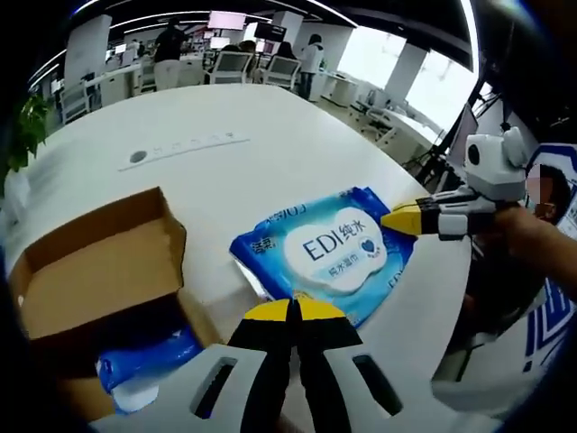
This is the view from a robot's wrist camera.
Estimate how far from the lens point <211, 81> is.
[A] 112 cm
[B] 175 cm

[B]

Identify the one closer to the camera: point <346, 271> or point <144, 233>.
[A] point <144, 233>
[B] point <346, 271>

[B]

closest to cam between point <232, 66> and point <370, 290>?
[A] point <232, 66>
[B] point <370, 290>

[B]

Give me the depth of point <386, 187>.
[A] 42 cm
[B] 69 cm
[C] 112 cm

[A]

